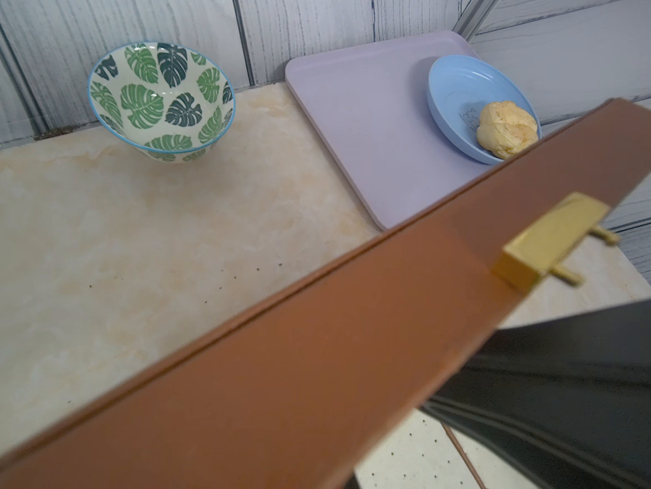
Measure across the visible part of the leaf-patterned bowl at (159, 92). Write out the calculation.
True size ≈ 10.4 cm
Edge pixels: (131, 144), (191, 50)
Apparent size = √((191 - 131)² + (144 - 50)²) = 112 px
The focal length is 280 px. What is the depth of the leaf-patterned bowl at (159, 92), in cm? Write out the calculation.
Distance = focal length · true size / apparent size = 280 · 10.4 / 112 = 26.0 cm
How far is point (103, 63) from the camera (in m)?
0.24
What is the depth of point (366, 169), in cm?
34.2
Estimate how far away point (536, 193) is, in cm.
7.8
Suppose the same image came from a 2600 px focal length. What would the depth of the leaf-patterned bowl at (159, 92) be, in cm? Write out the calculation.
Distance = focal length · true size / apparent size = 2600 · 10.4 / 112 = 241.4 cm
